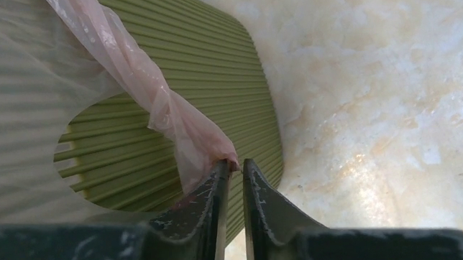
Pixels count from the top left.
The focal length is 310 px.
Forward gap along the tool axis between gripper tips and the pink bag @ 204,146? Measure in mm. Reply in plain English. For the fingertips to be even with the pink bag @ 204,146, the arm must advance 11 mm.
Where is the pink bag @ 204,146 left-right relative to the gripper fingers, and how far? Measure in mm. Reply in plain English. The TCP must translate sideways to align with the pink bag @ 204,146, by 16 mm left.
